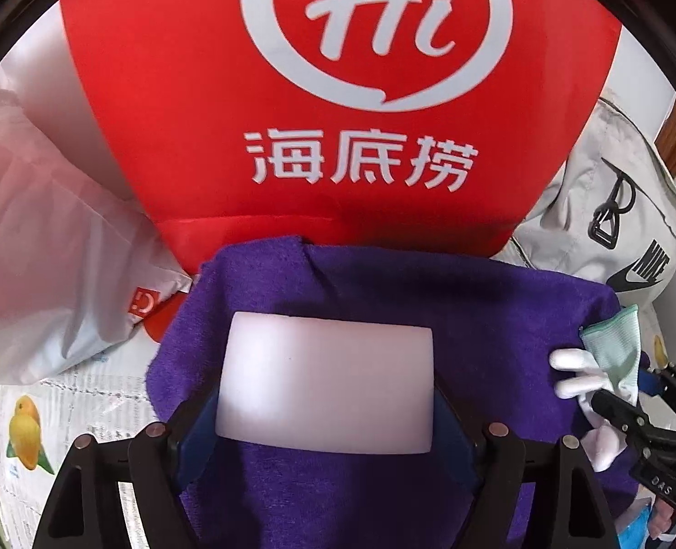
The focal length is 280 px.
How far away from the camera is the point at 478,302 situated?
0.560 feet

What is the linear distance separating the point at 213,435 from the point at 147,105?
12.6cm

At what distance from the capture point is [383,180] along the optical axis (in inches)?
4.65

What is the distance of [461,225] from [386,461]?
135 mm

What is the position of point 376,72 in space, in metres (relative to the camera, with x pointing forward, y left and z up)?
(0.075, -0.013, 0.067)

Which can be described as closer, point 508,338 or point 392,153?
point 392,153

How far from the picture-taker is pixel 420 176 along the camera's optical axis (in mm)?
116

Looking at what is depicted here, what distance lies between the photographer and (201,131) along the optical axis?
8.9cm

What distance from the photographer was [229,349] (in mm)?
100

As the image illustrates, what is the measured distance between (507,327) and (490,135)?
133mm

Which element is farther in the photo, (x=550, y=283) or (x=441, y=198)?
(x=550, y=283)

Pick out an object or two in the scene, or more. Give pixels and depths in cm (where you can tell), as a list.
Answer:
- red paper bag (332, 119): 9.1 cm
- purple towel (468, 310): 17.1 cm
- white plastic bag (44, 255)
- white sponge block (327, 378): 9.7 cm

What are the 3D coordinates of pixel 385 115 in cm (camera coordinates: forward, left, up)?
(9.0, -1.8, 5.8)

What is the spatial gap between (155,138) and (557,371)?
0.924 ft

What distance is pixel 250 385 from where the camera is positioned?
9.4 cm

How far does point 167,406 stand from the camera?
0.099 m

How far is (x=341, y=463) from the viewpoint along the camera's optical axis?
0.395ft

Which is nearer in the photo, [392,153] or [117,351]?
[392,153]
